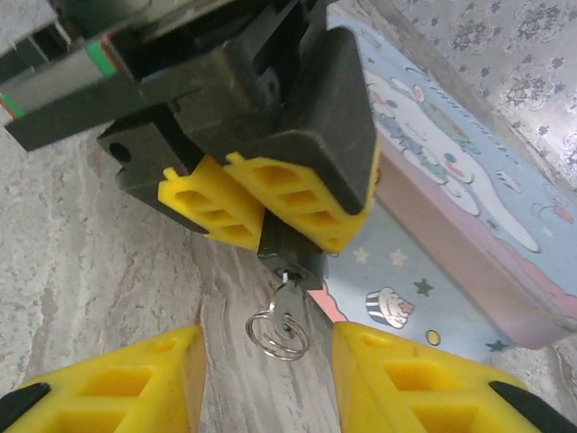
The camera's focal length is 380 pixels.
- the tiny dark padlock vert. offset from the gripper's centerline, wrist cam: 0.6 centimeters up
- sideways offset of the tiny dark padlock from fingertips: 0.6 centimeters right
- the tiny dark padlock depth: 12.0 centimeters
